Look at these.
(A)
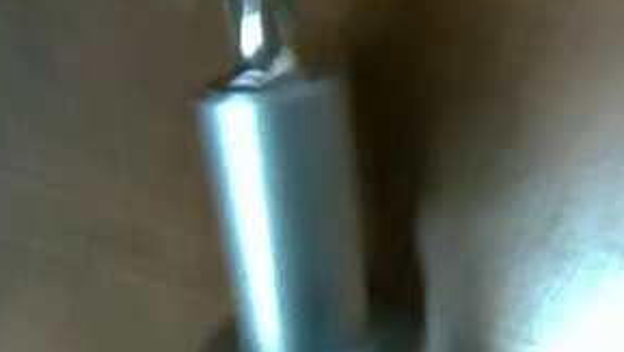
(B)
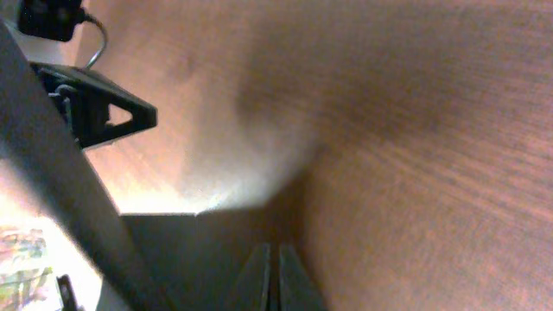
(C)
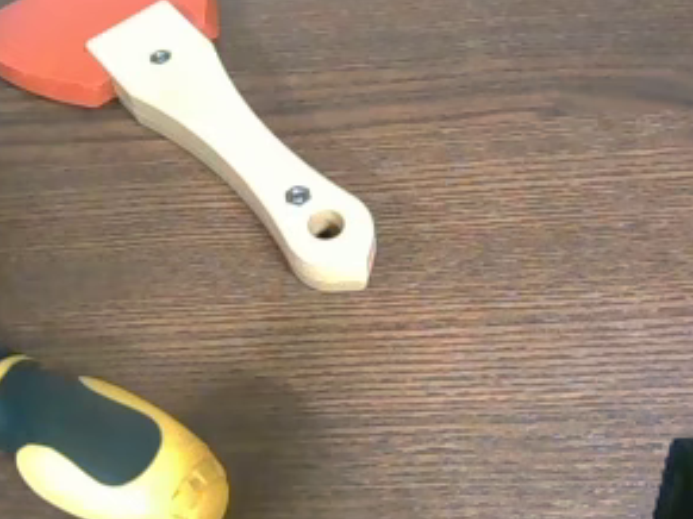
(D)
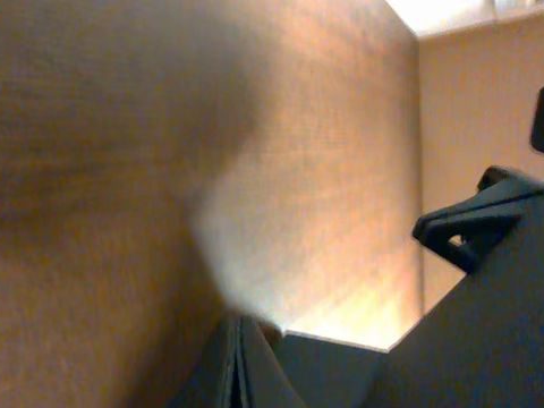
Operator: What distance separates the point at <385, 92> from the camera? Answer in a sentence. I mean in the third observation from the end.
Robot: From where the picture was taken, the point at <385, 92> is about 18.7 cm away.
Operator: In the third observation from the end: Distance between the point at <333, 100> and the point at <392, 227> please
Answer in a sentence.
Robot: From the point at <333, 100> to the point at <392, 227> it is 9.9 cm.
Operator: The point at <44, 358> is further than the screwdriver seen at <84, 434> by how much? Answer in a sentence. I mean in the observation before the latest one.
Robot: Along the optical axis, the point at <44, 358> is offset behind the screwdriver seen at <84, 434> by 4.2 cm.
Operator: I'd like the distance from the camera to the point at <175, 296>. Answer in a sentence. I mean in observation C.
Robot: The picture puts the point at <175, 296> at a depth of 22.6 cm.
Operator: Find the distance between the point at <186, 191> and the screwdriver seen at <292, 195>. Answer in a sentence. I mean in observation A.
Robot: The actual distance between the point at <186, 191> and the screwdriver seen at <292, 195> is close to 1.7 cm.
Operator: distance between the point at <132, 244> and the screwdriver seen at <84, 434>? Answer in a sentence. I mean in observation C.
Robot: In the real scene, the point at <132, 244> and the screwdriver seen at <84, 434> are separated by 7.6 cm, point to point.
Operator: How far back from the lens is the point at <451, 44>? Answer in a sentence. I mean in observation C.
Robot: From the lens, the point at <451, 44> is about 27.4 cm away.
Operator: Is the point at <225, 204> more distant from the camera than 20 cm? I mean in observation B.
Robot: Yes
